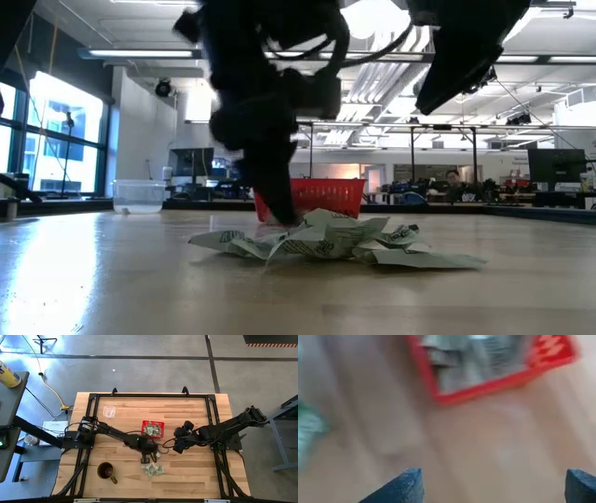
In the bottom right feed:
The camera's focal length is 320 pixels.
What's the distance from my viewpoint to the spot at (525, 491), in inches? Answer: 9.8
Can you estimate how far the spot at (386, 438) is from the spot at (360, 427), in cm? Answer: 2.3
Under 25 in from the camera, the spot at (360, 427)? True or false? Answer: True.
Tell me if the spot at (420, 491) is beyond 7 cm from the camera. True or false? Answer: True.
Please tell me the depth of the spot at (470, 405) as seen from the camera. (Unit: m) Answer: 0.269
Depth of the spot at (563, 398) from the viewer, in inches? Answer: 11.0
